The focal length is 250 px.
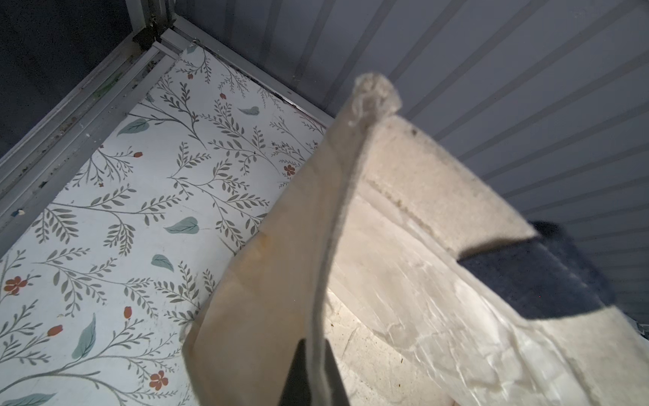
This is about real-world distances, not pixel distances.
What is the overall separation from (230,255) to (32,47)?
273 millimetres

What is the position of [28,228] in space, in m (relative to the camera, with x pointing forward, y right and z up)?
(0.212, -0.263, -0.021)

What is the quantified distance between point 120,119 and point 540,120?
49.9 centimetres

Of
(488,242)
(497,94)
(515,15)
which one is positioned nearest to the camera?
(488,242)

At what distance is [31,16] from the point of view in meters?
0.23

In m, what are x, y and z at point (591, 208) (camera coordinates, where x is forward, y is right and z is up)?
(0.419, 0.416, -0.009)

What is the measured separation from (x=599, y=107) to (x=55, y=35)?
1.947 ft

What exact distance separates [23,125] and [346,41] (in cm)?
37.9

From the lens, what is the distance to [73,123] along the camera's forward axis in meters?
0.28

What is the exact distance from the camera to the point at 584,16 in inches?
9.65

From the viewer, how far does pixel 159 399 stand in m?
0.22

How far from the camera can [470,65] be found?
30.5 centimetres

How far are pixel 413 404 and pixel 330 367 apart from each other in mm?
242

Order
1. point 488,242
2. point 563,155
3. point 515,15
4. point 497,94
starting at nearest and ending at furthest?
point 488,242 < point 515,15 < point 497,94 < point 563,155

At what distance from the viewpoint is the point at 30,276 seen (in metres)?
0.20

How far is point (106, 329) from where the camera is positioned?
0.21m

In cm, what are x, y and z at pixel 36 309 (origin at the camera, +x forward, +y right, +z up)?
(20.0, -24.2, -8.4)

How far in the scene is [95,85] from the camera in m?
0.31

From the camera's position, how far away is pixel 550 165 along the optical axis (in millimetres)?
379

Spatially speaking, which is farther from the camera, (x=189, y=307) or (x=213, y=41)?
(x=213, y=41)

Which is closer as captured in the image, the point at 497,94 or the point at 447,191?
the point at 447,191

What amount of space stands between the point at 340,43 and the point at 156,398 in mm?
410

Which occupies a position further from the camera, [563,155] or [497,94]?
[563,155]
